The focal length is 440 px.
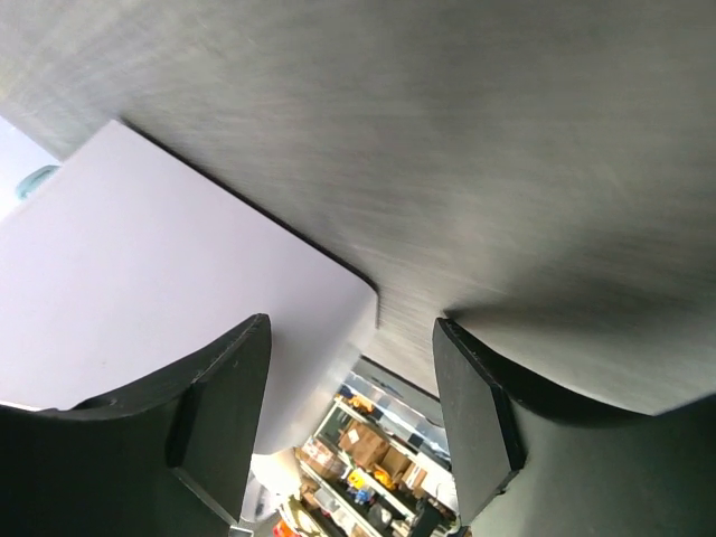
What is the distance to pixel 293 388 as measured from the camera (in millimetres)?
148

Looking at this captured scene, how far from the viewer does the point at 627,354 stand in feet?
0.305

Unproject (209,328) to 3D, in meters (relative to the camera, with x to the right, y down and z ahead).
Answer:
(-0.053, 0.021, 0.154)

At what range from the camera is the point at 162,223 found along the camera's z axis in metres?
0.169

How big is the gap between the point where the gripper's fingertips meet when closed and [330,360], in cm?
1.7

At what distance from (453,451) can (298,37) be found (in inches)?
4.01

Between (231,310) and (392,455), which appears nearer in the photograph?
(231,310)

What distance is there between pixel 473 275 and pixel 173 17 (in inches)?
3.43

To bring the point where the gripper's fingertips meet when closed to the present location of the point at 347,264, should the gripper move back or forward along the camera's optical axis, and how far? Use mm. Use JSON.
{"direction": "forward", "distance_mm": 20}

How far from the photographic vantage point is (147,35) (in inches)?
4.11

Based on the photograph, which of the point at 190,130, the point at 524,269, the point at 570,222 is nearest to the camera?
the point at 570,222

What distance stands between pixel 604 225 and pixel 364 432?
385.7 centimetres

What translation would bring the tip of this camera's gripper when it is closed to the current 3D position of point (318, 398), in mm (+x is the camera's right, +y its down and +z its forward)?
(-13, 33, 21)

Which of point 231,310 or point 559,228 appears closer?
point 559,228

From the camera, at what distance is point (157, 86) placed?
0.130 metres

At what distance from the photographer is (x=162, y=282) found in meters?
0.160

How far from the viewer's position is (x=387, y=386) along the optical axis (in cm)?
45.3

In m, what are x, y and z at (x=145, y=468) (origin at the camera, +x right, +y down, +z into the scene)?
(-0.030, 0.028, 0.062)

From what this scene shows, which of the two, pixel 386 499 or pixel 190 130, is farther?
pixel 386 499

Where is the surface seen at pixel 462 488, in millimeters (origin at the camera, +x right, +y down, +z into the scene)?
(25, 53, 105)

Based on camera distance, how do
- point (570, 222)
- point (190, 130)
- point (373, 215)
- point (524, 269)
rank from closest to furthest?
point (570, 222) → point (524, 269) → point (373, 215) → point (190, 130)

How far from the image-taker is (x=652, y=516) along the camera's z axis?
0.043 m

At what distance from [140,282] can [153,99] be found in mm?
64

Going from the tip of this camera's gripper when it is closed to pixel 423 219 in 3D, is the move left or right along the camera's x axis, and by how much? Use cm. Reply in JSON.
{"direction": "right", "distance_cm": 1.7}

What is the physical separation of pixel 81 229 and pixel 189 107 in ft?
0.249

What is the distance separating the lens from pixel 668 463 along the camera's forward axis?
1.58 inches

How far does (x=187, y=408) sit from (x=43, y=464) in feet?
0.099
